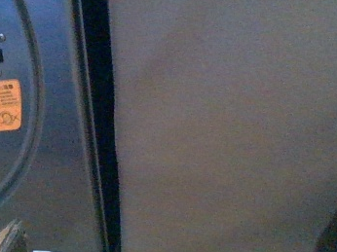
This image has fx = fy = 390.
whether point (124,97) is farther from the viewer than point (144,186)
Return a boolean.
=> false
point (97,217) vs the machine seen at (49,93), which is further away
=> point (97,217)
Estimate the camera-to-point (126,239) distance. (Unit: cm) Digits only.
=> 46.6
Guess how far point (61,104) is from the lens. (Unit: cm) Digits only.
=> 34.7
